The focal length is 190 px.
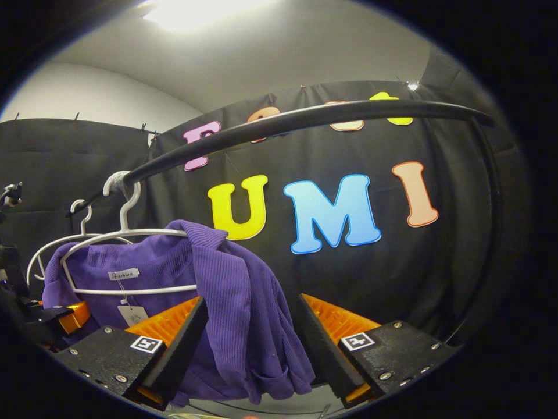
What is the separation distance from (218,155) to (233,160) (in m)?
0.113

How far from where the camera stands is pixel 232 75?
173.2 centimetres

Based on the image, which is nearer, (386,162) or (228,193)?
(386,162)

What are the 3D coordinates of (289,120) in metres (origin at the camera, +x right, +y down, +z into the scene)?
(0.010, -0.076, 0.127)

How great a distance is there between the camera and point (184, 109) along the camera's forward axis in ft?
6.683

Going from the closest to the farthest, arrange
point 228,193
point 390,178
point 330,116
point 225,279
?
1. point 330,116
2. point 225,279
3. point 390,178
4. point 228,193

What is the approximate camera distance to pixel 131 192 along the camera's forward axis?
197mm

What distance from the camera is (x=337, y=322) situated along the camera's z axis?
0.312 feet

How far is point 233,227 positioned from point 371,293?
27.02 inches

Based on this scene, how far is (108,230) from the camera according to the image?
86.3cm

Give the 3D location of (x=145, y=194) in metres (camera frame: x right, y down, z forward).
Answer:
(-0.867, -0.123, 0.991)

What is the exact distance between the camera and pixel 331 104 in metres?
0.118

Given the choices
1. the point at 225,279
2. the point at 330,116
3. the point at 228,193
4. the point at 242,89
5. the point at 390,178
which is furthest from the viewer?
the point at 242,89

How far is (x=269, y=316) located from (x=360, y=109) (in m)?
0.309

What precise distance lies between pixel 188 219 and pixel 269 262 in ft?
1.686

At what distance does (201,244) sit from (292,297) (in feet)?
2.057

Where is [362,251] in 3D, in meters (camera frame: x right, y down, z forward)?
(0.333, 0.178, 0.662)

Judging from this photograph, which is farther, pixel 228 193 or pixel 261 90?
pixel 261 90

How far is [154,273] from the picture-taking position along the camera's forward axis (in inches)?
8.33

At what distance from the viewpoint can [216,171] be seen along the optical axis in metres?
0.918

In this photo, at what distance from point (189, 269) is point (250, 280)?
9.3 cm

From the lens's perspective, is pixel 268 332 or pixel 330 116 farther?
pixel 268 332

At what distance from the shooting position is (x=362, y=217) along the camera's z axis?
67.8cm
